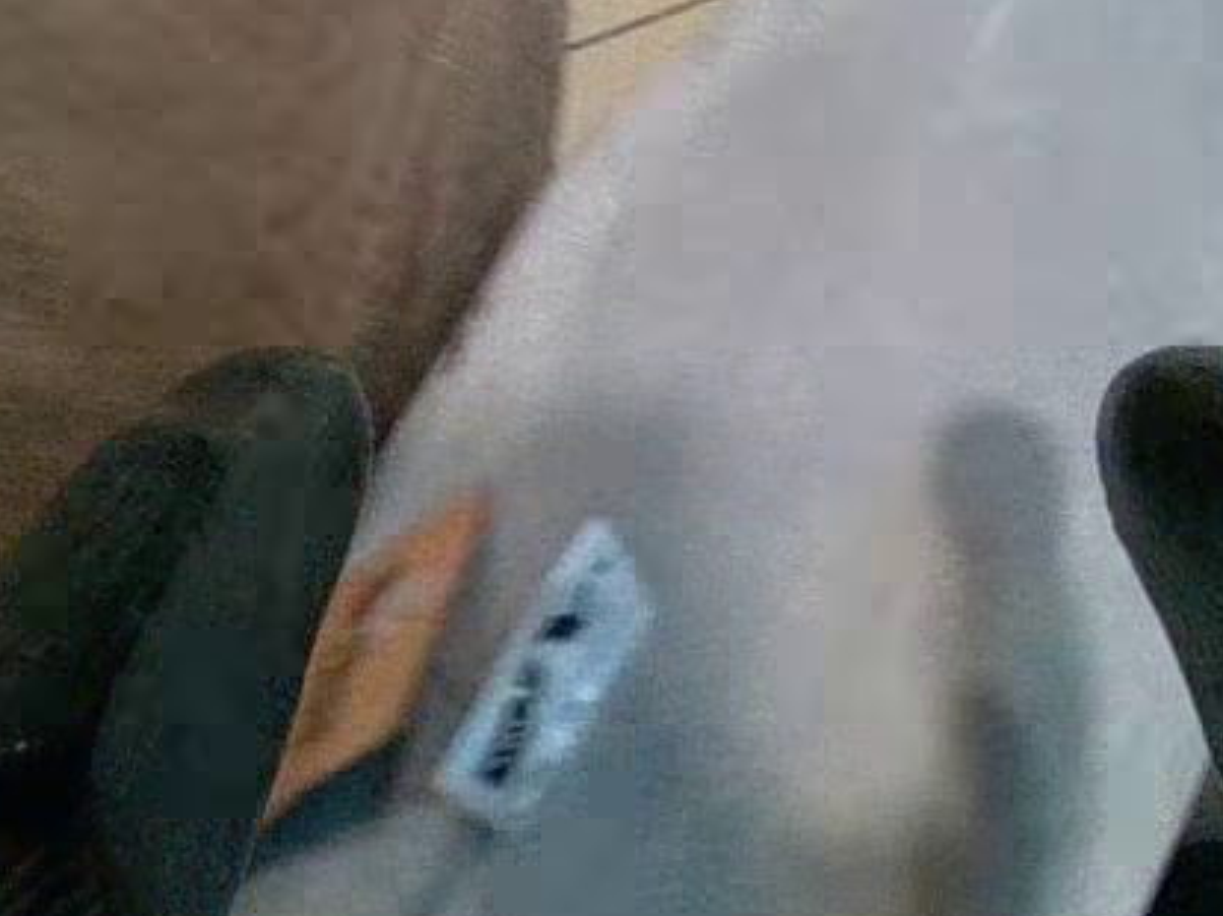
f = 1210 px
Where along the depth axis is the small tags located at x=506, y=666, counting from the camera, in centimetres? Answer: 11.0cm from the camera.
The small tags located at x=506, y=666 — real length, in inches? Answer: Roughly 1.1in.
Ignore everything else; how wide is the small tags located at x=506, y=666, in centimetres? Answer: Somewhere near 1.1cm.
